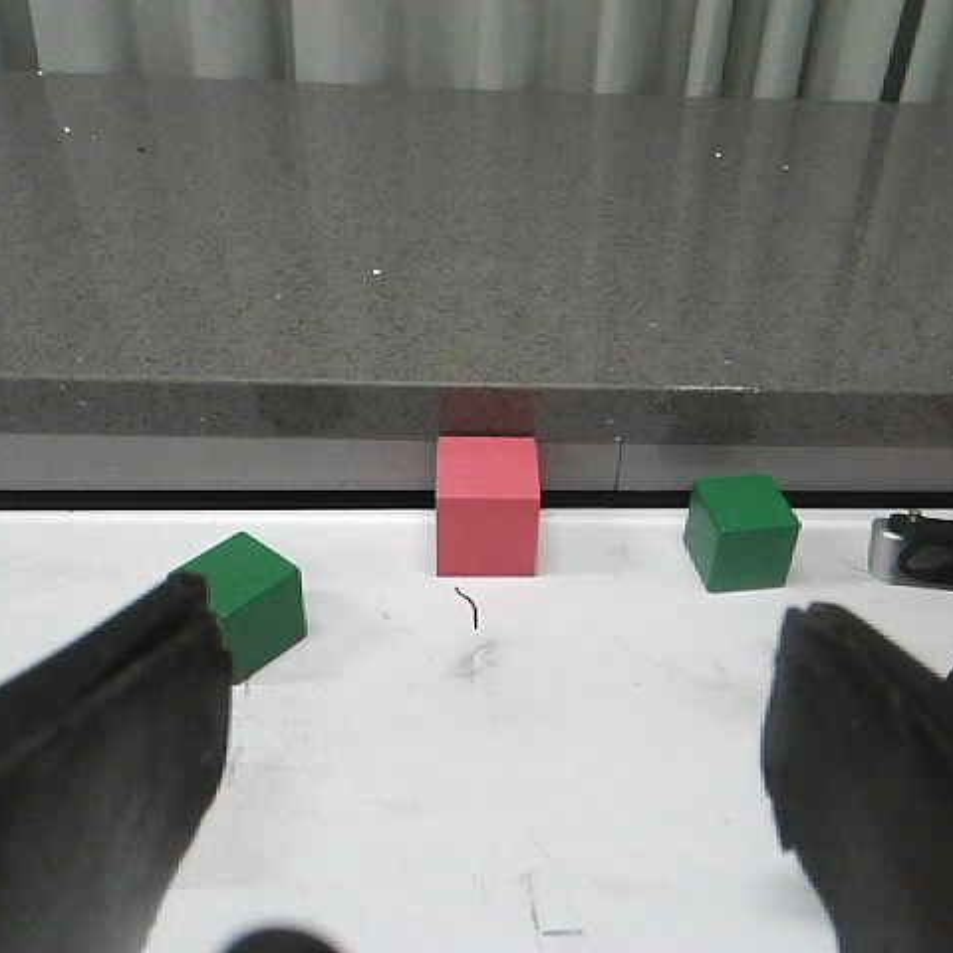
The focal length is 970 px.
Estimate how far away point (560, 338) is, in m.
0.63
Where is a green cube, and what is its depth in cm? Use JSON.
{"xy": [741, 521], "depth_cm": 55.3}
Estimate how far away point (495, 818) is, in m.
0.45
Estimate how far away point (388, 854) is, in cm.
42.9
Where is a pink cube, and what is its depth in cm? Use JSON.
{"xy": [489, 475], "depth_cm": 55.9}
